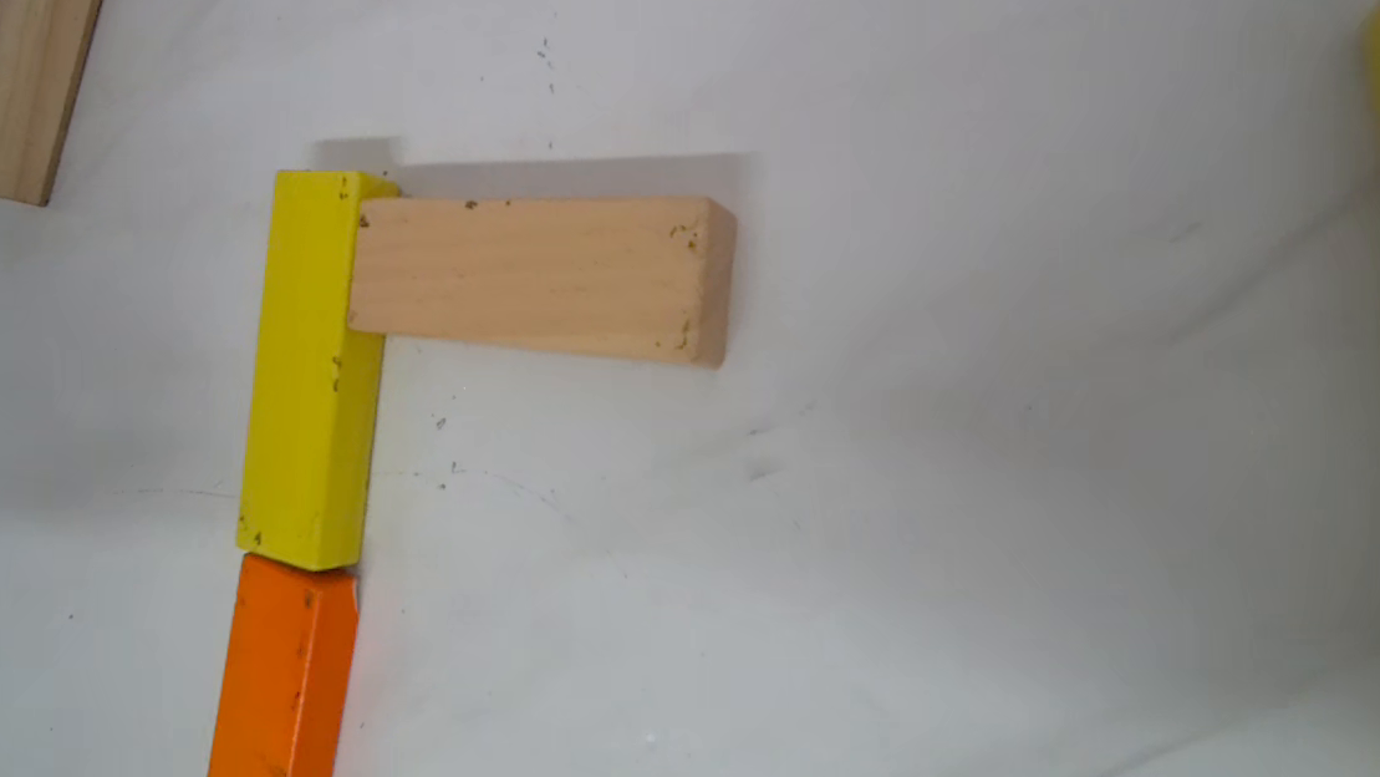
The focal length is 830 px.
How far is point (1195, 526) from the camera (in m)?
0.129
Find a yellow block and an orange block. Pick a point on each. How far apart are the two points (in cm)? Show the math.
Yellow block: pixel (298, 516), depth ≈ 19.7 cm
Orange block: pixel (298, 614), depth ≈ 19.7 cm
Difference in the image plane ≈ 2.2 cm
Depth difference = 19.7 - 19.7 = 0.0 cm
Distance = √(difference in the image plane² + depth difference²) = √(2.2² + 0.0²) = 2.2 cm
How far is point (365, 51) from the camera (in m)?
0.216
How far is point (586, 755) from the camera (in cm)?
17.6
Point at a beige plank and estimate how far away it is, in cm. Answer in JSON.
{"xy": [555, 277], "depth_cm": 16.8}
